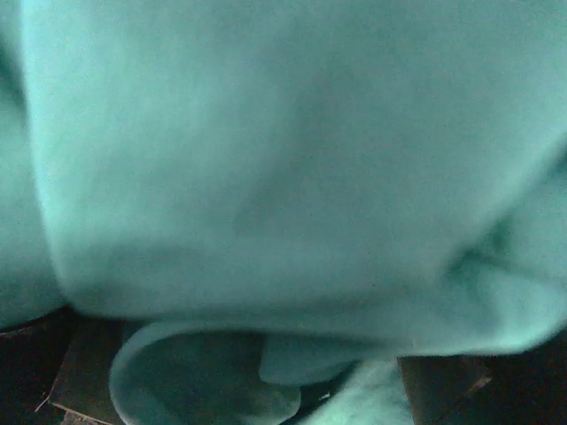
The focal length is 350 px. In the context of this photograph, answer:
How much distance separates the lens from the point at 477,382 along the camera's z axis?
3.05 inches

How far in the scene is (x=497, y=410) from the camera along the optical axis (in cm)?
7.4
